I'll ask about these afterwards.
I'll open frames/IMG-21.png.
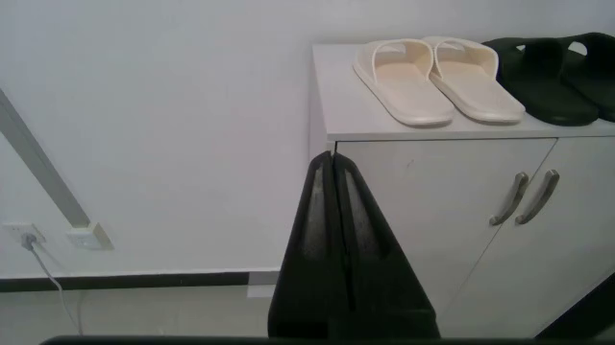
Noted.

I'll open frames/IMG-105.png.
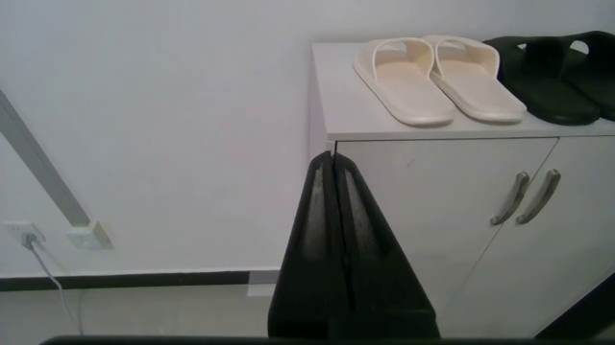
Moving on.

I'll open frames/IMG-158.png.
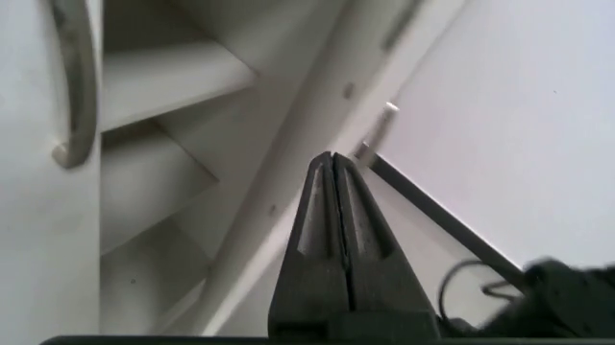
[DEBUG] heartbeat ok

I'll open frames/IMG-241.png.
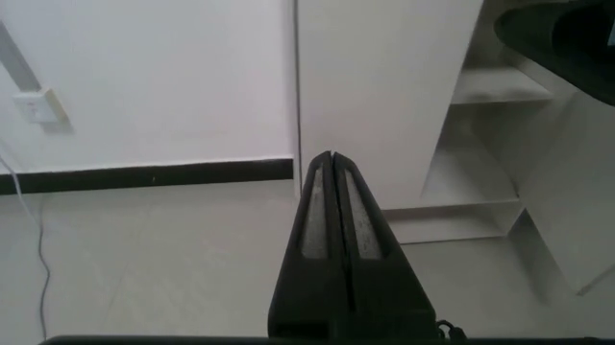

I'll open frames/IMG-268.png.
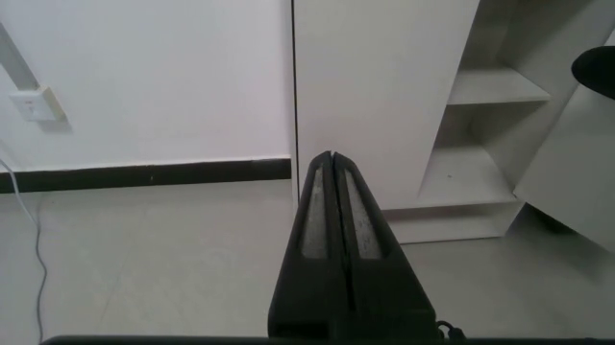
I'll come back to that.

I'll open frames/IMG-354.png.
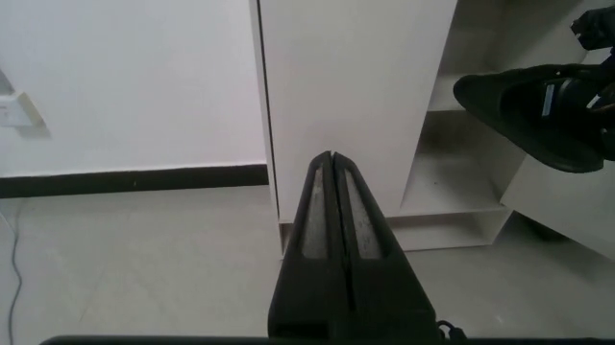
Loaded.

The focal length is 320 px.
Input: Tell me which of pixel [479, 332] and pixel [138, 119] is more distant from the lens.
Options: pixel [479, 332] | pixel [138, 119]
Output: pixel [138, 119]
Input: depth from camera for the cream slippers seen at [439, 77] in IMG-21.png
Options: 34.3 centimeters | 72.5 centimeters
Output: 34.3 centimeters
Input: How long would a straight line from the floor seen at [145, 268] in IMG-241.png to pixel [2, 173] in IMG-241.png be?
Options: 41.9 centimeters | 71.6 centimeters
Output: 41.9 centimeters
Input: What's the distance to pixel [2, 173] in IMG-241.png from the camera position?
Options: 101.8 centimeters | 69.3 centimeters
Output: 69.3 centimeters
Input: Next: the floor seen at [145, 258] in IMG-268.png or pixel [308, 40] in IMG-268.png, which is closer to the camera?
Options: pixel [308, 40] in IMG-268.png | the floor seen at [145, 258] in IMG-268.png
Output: pixel [308, 40] in IMG-268.png
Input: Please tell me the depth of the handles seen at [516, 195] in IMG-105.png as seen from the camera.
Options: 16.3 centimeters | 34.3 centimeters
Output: 34.3 centimeters
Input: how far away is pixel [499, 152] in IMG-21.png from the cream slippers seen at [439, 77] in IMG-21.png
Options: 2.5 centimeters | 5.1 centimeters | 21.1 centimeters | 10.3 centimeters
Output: 10.3 centimeters
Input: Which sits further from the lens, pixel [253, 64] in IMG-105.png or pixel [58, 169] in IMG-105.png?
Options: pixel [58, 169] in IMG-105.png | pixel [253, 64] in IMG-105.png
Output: pixel [58, 169] in IMG-105.png
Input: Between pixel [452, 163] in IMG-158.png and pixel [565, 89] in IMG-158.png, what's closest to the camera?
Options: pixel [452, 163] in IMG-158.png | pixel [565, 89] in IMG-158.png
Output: pixel [565, 89] in IMG-158.png
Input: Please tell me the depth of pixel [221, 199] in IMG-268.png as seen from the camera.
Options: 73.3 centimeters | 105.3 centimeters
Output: 73.3 centimeters
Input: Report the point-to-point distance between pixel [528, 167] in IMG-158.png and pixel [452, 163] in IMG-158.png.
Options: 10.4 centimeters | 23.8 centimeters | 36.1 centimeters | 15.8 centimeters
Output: 23.8 centimeters
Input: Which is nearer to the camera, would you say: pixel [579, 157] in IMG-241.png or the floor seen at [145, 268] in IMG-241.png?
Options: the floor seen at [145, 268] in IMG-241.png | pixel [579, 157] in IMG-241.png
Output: pixel [579, 157] in IMG-241.png
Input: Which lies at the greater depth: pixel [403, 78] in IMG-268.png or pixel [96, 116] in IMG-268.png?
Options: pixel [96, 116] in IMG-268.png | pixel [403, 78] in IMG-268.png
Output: pixel [96, 116] in IMG-268.png
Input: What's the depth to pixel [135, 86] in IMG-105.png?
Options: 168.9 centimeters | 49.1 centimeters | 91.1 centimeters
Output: 49.1 centimeters
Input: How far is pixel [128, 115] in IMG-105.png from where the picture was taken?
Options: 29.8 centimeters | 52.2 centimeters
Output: 52.2 centimeters
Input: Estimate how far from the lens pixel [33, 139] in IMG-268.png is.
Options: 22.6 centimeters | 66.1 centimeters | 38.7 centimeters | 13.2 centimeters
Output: 66.1 centimeters
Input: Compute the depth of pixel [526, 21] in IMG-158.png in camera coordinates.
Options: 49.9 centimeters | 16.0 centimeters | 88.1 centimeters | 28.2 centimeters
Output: 88.1 centimeters
